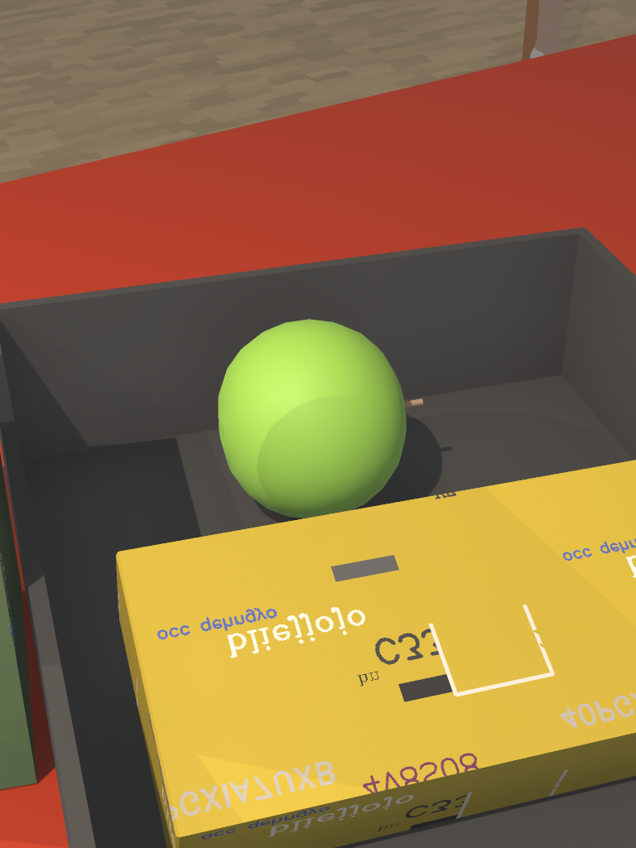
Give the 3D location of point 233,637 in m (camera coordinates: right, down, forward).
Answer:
(-0.025, 0.063, 0.397)

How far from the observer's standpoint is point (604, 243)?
0.74 meters

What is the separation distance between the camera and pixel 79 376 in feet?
1.81

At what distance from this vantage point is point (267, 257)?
728mm

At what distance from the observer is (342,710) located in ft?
1.26

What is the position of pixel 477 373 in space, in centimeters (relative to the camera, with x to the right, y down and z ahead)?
(7.2, -2.3, 60.9)

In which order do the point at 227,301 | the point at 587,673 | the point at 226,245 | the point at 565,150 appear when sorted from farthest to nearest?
the point at 565,150 > the point at 226,245 > the point at 227,301 > the point at 587,673

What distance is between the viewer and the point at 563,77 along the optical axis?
0.97 metres

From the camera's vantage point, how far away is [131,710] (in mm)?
446

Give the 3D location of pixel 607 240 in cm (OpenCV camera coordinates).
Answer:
(16.1, -10.2, 74.7)

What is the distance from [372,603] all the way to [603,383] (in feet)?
0.71

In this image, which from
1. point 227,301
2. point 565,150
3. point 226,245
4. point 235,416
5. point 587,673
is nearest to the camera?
point 587,673

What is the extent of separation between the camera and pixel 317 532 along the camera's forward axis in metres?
0.42

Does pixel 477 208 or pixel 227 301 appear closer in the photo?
pixel 227 301

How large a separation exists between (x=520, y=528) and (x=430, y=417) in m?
0.17

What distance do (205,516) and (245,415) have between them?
6.0 centimetres

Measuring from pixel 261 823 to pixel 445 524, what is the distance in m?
0.11

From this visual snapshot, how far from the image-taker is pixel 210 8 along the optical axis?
13.651ft

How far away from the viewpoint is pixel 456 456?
0.57 m

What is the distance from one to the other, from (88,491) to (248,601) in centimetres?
16.2

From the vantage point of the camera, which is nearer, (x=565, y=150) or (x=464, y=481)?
(x=464, y=481)

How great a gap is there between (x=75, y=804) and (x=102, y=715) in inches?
4.83
